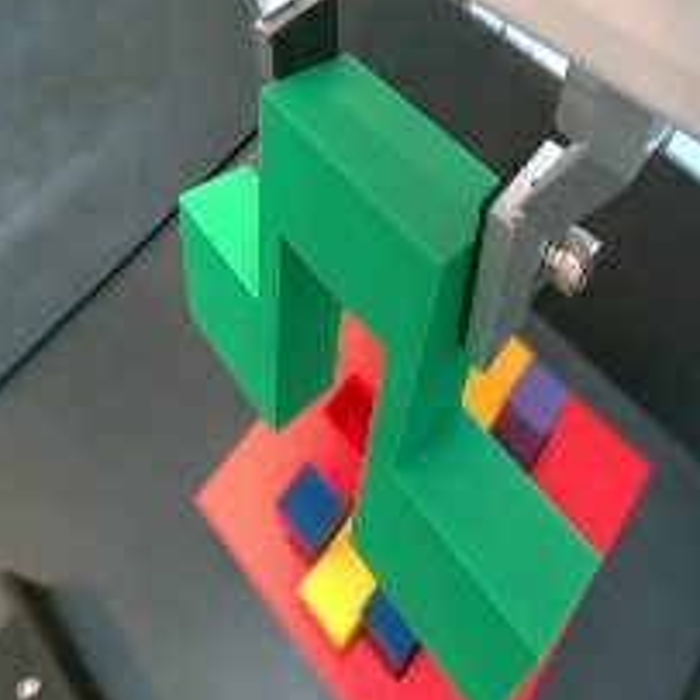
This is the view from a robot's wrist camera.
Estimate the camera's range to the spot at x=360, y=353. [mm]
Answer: 418
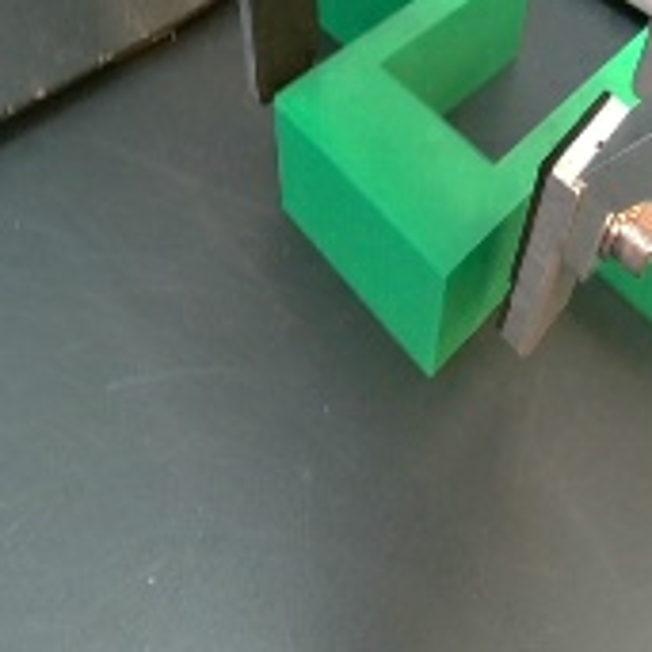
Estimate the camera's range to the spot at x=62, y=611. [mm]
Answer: 125
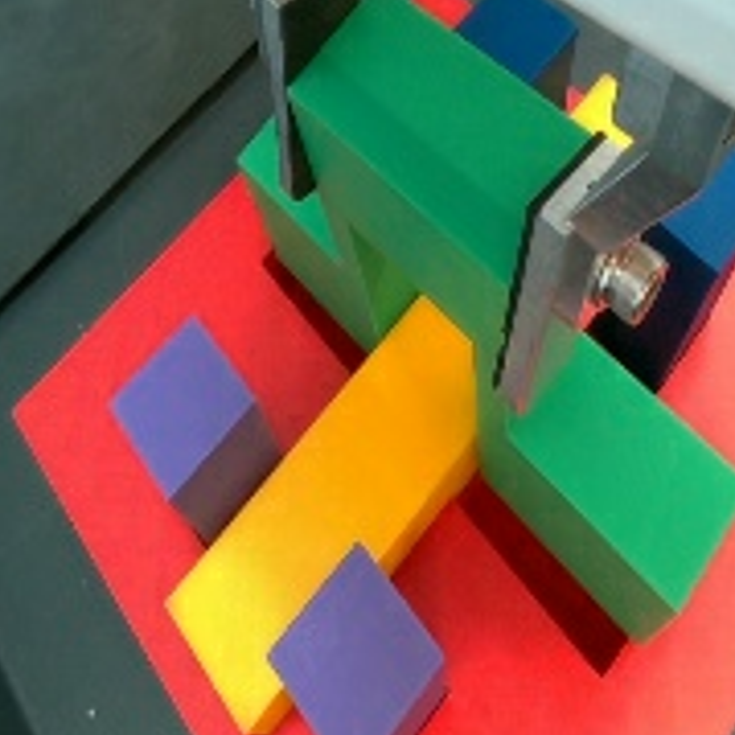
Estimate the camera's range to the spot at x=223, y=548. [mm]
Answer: 187
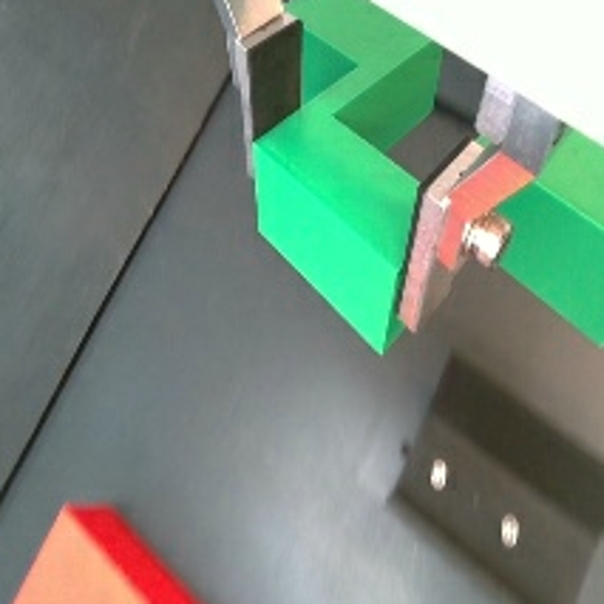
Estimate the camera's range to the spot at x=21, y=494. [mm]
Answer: 376
